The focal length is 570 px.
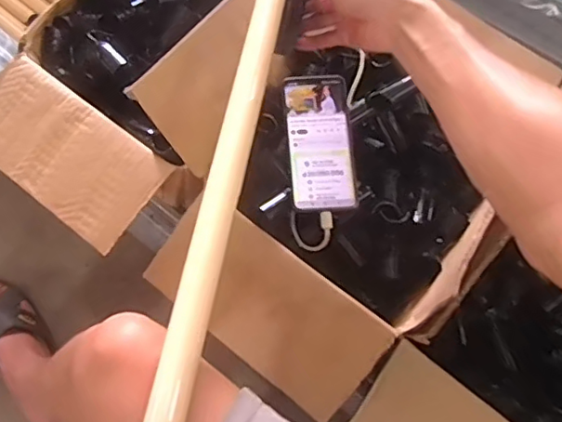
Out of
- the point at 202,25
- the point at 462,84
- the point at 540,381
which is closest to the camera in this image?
the point at 462,84

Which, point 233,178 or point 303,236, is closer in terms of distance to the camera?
point 233,178

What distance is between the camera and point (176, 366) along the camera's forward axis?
1.324ft

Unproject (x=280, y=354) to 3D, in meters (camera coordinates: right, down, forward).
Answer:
(-0.006, 0.160, 0.674)

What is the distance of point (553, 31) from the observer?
3.152 feet

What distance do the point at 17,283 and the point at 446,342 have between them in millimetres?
615

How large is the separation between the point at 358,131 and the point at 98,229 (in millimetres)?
339

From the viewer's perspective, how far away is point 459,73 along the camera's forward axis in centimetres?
46.2

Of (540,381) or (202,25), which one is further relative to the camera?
(540,381)

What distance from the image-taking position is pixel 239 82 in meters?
0.491

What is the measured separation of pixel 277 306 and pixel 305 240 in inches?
3.21

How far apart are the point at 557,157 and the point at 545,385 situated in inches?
17.61

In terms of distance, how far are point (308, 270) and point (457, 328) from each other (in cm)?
22.6

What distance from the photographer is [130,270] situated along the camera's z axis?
0.868 meters

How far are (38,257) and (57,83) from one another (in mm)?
323

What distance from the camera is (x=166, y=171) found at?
0.669 meters

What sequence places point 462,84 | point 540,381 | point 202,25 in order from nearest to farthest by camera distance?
point 462,84 < point 202,25 < point 540,381

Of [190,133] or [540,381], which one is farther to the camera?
[540,381]

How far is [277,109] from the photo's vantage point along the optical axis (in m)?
0.694

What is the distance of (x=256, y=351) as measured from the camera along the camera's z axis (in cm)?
67.5

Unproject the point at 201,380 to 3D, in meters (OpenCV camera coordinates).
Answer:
(-0.059, 0.120, 0.417)

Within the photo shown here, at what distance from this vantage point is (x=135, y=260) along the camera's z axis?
87.2 centimetres

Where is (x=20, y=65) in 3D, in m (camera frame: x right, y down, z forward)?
(-0.334, -0.186, 0.679)
